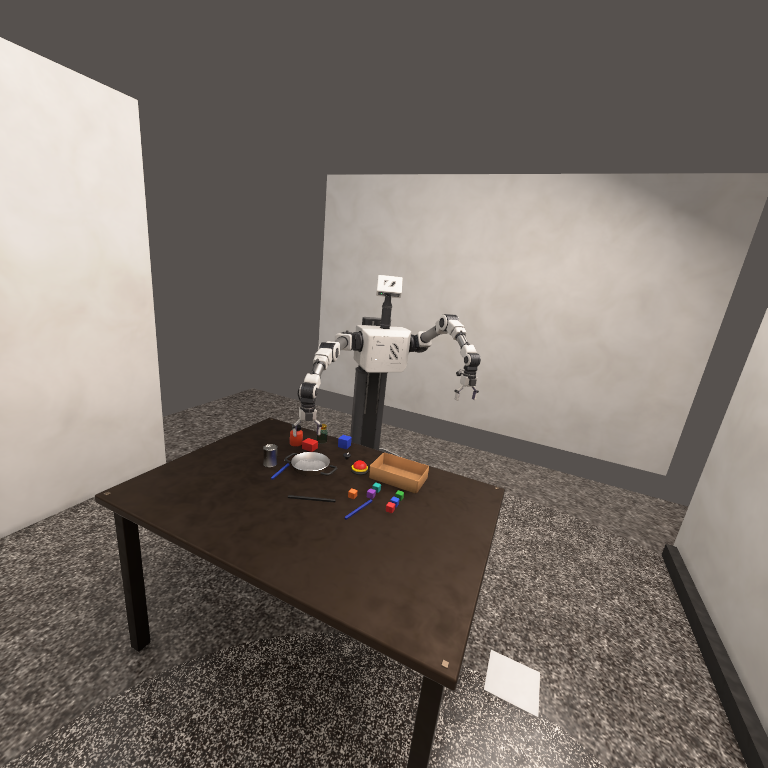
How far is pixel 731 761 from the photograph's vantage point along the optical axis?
135.0 cm

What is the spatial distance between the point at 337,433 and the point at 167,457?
147.3 cm

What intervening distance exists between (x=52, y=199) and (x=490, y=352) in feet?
11.700

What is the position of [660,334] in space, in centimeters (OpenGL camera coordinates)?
(248.1, 44.4, -329.7)

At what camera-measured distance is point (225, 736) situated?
49.98 inches

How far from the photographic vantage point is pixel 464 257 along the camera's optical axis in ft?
12.590

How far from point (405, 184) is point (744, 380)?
3.333m

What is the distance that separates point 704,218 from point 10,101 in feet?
14.865

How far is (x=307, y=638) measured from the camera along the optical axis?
163.2 centimetres

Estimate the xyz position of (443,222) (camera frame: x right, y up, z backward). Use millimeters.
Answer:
(623, 1690, -3845)

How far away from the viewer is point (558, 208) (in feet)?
11.159

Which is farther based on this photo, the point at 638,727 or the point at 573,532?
the point at 573,532

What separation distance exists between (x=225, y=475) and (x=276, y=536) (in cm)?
43.6

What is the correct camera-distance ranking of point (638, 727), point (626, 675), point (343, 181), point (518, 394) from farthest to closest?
1. point (343, 181)
2. point (518, 394)
3. point (626, 675)
4. point (638, 727)

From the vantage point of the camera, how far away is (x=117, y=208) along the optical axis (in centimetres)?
217.5

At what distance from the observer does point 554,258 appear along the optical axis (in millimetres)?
3504

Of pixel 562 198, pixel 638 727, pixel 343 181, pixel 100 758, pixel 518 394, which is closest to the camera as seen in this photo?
pixel 100 758

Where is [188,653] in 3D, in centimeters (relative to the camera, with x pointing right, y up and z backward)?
(-80.9, -111.5, -152.0)

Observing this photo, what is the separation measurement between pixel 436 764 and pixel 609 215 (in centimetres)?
388.8

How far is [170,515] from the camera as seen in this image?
1223mm

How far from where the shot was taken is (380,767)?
1.232 m

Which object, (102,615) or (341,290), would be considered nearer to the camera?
(102,615)

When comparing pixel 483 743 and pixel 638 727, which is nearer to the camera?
pixel 483 743
